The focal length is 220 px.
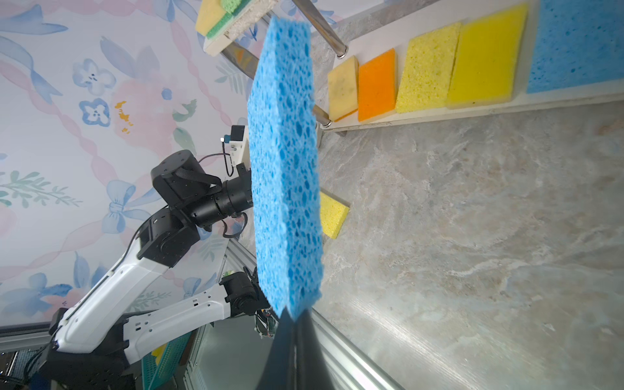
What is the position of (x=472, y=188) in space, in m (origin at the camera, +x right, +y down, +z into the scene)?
(0.281, -0.010, 0.345)

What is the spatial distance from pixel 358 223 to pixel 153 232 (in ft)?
1.255

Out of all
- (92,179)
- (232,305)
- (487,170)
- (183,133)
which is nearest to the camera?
(487,170)

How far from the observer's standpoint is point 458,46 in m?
0.322

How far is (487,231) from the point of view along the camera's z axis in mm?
322

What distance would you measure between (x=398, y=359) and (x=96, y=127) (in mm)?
795

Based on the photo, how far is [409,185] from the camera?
0.414 meters

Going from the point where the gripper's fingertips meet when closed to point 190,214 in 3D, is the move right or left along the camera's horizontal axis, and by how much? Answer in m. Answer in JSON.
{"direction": "left", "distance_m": 0.175}

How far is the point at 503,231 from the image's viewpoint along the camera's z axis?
31.0 centimetres

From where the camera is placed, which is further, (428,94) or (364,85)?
(364,85)

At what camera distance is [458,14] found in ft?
1.133

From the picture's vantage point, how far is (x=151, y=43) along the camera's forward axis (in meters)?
0.572

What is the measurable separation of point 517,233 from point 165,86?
805mm

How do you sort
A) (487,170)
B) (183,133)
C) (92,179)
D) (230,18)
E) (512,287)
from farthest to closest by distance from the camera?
(183,133) > (92,179) > (487,170) > (512,287) > (230,18)

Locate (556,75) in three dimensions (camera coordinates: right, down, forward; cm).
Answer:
(29.4, -12.6, 24.7)

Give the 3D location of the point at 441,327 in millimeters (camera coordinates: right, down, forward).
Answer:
(227, 192, 338)

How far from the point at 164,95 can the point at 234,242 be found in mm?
491

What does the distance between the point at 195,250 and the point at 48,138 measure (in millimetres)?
459

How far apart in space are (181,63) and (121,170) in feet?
1.058

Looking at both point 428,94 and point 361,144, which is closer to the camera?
point 428,94

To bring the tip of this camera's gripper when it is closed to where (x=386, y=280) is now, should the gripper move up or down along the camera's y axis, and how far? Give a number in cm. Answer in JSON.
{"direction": "down", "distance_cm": 10.0}

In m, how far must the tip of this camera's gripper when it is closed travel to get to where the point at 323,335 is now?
0.456

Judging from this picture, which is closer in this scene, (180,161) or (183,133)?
(180,161)

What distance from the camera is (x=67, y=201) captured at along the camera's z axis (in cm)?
52.9

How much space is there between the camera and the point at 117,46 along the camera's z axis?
52.9 cm

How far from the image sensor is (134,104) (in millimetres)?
570

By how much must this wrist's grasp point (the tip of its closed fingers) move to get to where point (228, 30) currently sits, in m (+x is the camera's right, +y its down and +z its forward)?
(-0.082, -0.242, 0.177)
